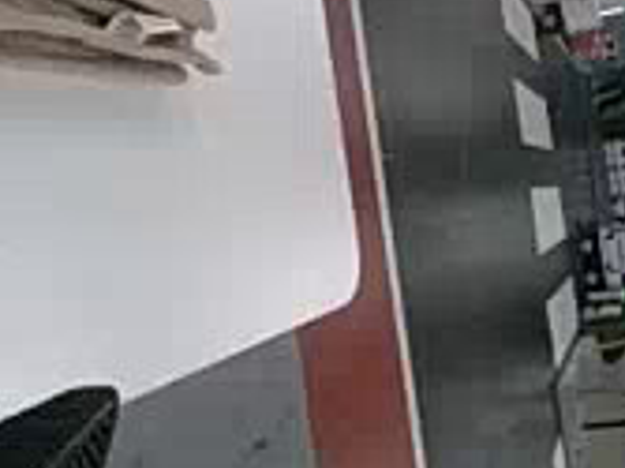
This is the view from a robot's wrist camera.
Q1. what depth is point (495, 215) at
Use feet. A rough figure will do. Digits only.
A1. 17

Q2. Where along the depth axis is point (503, 323), counting from the camera? Use feet. A rough figure will do. Digits only.
A2. 16

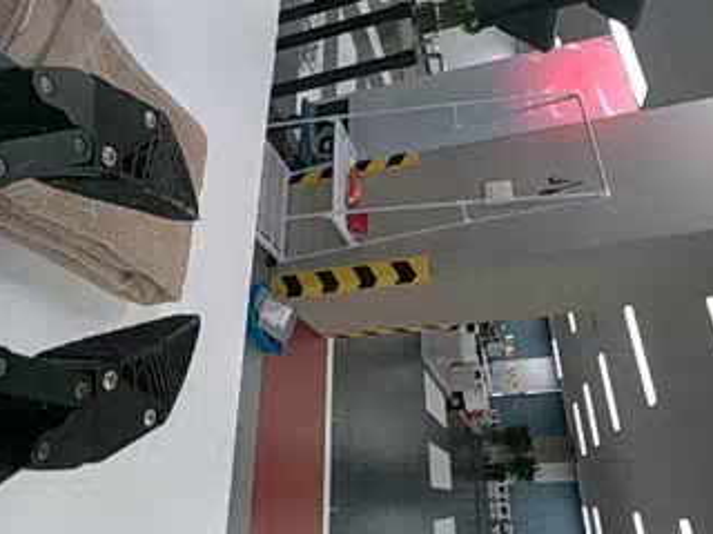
Q3. what depth is point (446, 141) at
Use feet. A rough figure will do. Digits only.
A3. 8

Q4. Where along the depth axis is point (691, 486), counting from the camera? Use feet. A rough figure will do. Digits only.
A4. 15

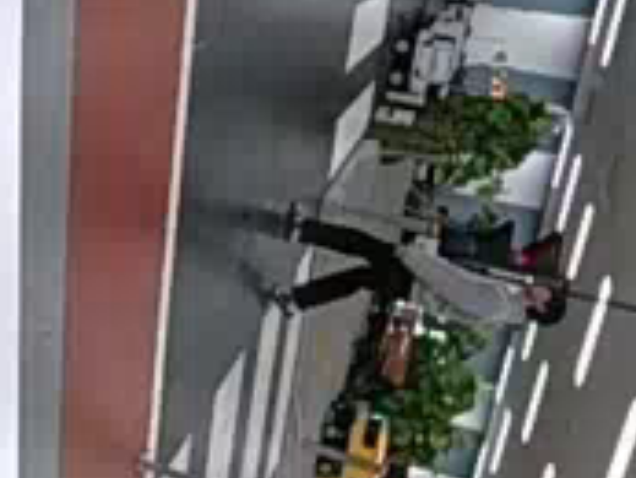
Q5. what depth is point (204, 358) at
Use feet. A rough figure will do. Digits only.
A5. 14

Q6. Where along the depth axis is point (56, 332), counting from the camera? Use feet. A rough figure will do. Digits only.
A6. 8

